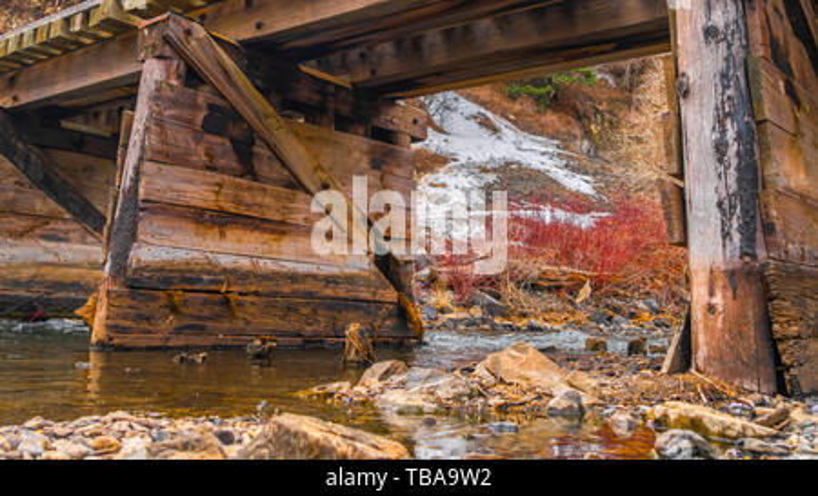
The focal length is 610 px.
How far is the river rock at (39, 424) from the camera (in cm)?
197.4
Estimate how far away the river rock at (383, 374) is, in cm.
322.4
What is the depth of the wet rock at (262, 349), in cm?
421.1
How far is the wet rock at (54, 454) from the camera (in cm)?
161.2
